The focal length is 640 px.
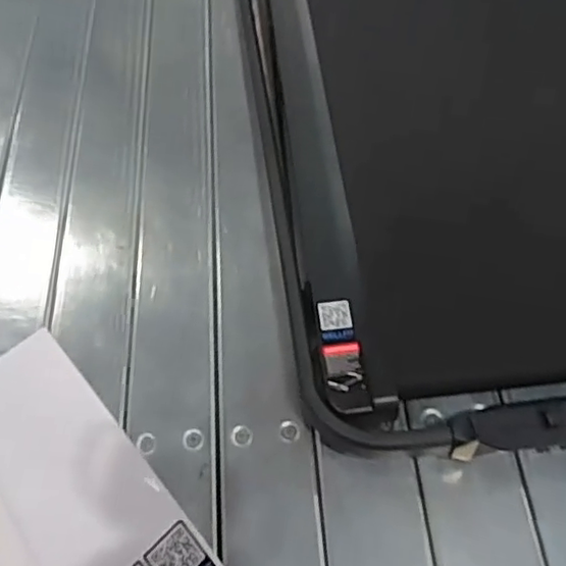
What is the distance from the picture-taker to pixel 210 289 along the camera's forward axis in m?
0.787

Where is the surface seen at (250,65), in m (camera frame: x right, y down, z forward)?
(-0.051, -0.325, 0.951)

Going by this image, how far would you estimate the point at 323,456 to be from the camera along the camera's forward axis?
26.07 inches

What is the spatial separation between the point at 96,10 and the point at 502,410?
972 mm

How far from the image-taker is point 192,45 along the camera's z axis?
1050 mm

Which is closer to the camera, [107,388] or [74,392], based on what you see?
[74,392]

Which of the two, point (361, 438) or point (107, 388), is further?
point (107, 388)

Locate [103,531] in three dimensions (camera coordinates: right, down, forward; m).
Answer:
(-0.117, 0.161, 0.416)

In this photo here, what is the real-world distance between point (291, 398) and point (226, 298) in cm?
15.5

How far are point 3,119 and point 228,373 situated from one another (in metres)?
0.581

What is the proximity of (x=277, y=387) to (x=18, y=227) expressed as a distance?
1.442 ft

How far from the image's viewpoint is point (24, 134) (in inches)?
37.87

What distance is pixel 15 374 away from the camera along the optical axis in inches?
15.98

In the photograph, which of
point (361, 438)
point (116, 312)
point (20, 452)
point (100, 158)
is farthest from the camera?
point (100, 158)

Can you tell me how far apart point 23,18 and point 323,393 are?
0.914 m

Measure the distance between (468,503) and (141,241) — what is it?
1.624 feet

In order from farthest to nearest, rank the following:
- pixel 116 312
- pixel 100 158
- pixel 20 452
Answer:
pixel 100 158, pixel 116 312, pixel 20 452

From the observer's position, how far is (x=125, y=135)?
37.43 inches

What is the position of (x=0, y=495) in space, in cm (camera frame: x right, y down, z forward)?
(-17.6, 13.1, 39.5)

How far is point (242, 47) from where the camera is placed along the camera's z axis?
1018 millimetres

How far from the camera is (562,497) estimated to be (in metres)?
0.628

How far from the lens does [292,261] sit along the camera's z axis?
740 millimetres

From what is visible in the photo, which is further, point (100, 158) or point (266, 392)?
point (100, 158)
